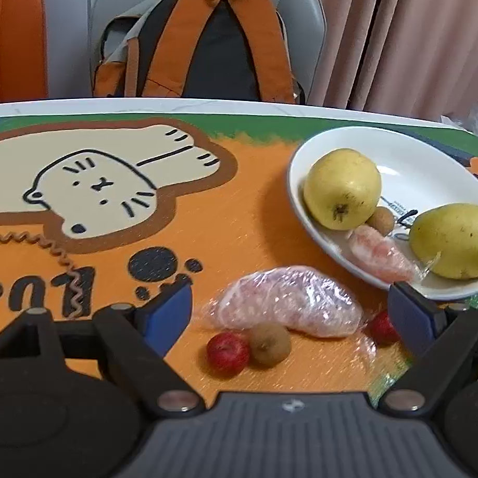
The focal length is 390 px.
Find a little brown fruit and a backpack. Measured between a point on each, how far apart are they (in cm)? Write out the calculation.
Little brown fruit: at (269, 343), depth ≈ 21.7 cm
Backpack: at (211, 52), depth ≈ 63.1 cm
Offset in the image plane ≈ 35.8 cm
Depth offset = 63.1 − 21.7 = 41.4 cm
Distance = √(offset in the image plane² + depth offset²) = √(35.8² + 41.4²) = 54.7 cm
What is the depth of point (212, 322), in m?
0.236
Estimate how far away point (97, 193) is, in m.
0.304
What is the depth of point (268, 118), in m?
0.443
